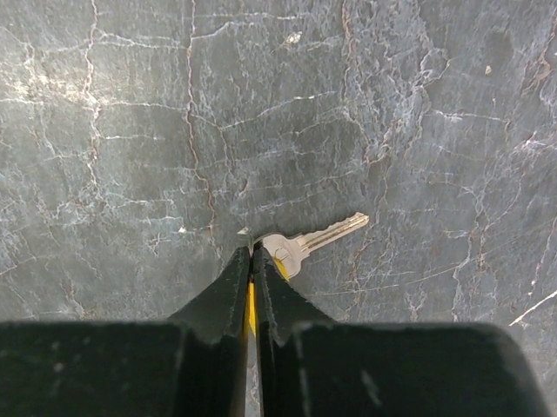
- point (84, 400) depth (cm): 2.9
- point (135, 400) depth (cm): 2.9
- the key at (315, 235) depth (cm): 15.8
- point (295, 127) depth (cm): 13.7
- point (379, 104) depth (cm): 13.9
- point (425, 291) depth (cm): 18.4
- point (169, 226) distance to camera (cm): 14.4
